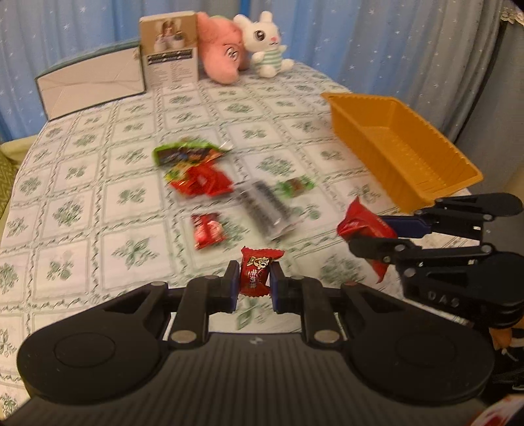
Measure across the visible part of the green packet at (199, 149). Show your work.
Physical span ~ 10.8 cm
Endpoints: (152, 152), (232, 148)
Apparent span = sqrt((232 - 152)**2 + (152 - 148)**2) = 80 px
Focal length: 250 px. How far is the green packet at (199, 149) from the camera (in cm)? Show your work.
Depth = focal length * physical span / apparent span = 250 * 10.8 / 80 = 33.8 cm
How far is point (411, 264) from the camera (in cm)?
12.5
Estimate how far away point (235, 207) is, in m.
0.29
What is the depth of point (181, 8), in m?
0.58
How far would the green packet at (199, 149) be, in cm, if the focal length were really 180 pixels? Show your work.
Depth = focal length * physical span / apparent span = 180 * 10.8 / 80 = 24.3 cm
